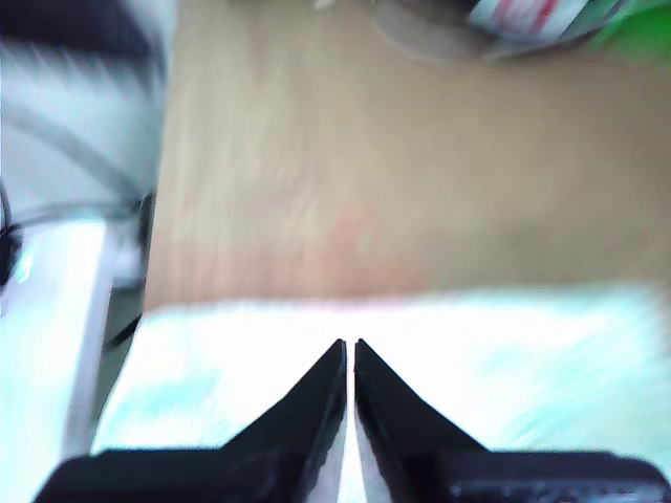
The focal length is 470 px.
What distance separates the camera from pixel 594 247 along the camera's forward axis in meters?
0.249

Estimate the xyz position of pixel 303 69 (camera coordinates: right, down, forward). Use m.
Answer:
(-0.036, -0.169, 0.436)

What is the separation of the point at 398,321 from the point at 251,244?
4.43 inches

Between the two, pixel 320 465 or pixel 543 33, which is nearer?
pixel 320 465

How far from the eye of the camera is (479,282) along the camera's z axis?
0.814 ft

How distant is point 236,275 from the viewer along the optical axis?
286 millimetres

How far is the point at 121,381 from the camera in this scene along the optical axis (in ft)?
0.831

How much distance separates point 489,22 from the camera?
407mm

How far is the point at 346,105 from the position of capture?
0.385 meters

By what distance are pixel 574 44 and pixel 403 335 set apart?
11.73 inches

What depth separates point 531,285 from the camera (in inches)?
9.48

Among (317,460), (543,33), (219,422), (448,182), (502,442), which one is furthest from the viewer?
(543,33)

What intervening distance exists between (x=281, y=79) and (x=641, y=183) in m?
0.302

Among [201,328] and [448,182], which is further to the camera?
[448,182]

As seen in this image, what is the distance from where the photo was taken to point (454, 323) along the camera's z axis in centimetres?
23.5

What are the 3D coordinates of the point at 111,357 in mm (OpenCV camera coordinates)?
(-139, 62, 287)

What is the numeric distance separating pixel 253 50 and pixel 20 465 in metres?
0.403

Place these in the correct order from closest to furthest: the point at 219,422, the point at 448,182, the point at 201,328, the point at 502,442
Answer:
the point at 502,442
the point at 219,422
the point at 201,328
the point at 448,182

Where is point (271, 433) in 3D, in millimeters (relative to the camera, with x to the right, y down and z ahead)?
(-12, 31, 82)

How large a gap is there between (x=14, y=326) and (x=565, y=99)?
0.390 metres

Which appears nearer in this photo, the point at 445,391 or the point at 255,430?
the point at 255,430

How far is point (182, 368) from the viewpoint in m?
0.250

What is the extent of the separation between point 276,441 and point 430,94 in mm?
341
